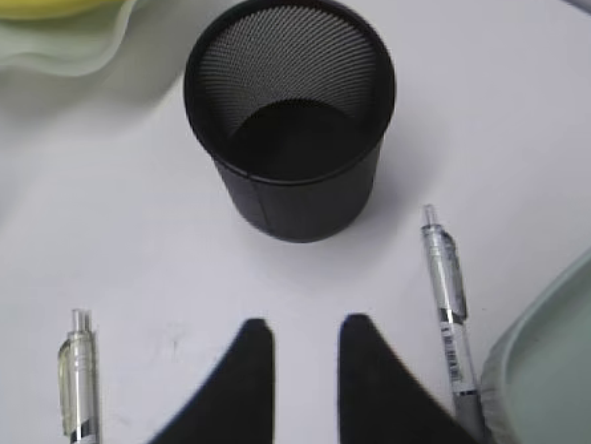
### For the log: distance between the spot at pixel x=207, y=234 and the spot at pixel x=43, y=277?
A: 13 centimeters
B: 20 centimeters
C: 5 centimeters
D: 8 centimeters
D

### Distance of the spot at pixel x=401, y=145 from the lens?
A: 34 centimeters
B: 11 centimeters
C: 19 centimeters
A

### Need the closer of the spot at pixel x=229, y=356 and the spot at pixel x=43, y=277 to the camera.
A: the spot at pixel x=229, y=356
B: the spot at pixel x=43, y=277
A

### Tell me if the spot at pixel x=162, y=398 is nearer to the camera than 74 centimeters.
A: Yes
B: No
A

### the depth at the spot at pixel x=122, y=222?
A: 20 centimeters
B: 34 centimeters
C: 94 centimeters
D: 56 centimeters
B

